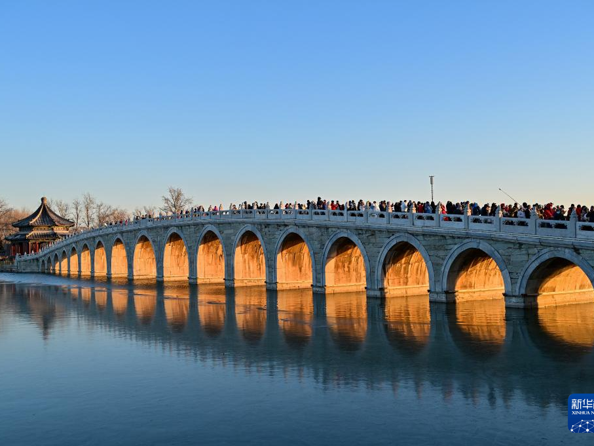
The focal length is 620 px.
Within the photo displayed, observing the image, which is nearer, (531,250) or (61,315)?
(531,250)

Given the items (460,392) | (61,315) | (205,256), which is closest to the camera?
(460,392)

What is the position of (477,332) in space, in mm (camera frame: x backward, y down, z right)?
(-18362, 3222, 5337)

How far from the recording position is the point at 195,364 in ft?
47.7

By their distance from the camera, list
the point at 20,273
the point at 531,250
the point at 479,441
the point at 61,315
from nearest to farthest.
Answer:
the point at 479,441, the point at 531,250, the point at 61,315, the point at 20,273

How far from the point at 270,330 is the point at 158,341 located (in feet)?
12.1

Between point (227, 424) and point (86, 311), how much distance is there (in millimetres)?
19405

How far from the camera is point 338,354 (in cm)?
1557

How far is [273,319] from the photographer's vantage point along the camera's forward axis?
22.6m

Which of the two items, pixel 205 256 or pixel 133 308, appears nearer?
pixel 133 308

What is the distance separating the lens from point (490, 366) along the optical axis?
1371cm

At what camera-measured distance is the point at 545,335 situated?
17406 millimetres

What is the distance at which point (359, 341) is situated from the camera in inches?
687

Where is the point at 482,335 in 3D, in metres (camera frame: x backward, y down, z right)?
(-17.74, 3.21, 5.30)

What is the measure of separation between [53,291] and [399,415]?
3507 centimetres

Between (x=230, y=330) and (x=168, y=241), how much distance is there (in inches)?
1103

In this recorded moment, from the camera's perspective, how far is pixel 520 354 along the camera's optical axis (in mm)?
14916

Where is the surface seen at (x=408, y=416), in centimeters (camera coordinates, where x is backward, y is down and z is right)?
(-1005, 314, 181)

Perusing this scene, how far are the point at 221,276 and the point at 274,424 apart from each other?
113ft

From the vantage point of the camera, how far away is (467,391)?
38.2 feet

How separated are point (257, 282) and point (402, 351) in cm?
2415

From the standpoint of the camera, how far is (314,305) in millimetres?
26704

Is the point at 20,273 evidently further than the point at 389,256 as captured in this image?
Yes
